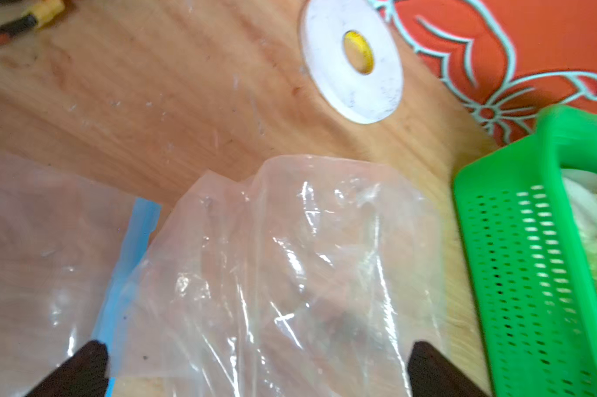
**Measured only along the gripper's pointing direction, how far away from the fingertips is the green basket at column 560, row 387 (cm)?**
8.3 centimetres or so.

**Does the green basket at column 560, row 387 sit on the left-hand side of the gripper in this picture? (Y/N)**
N.

